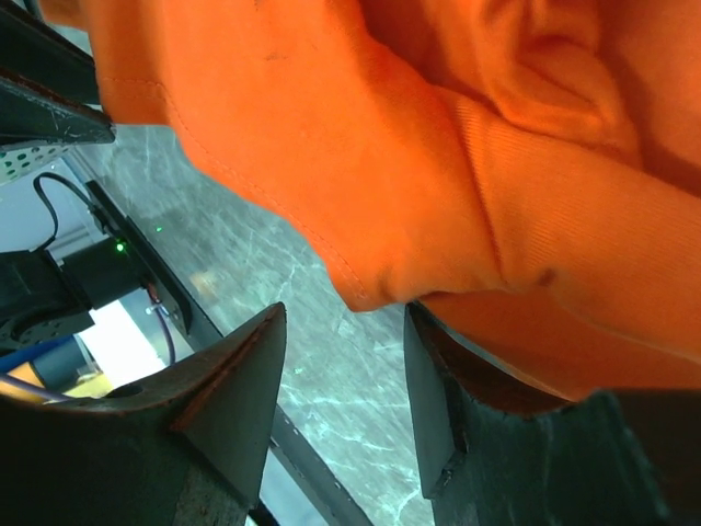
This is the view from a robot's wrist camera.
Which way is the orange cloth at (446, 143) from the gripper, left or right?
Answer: Right.
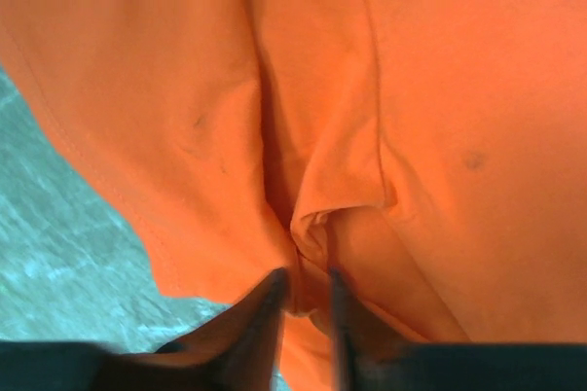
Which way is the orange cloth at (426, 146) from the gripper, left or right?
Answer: Right.
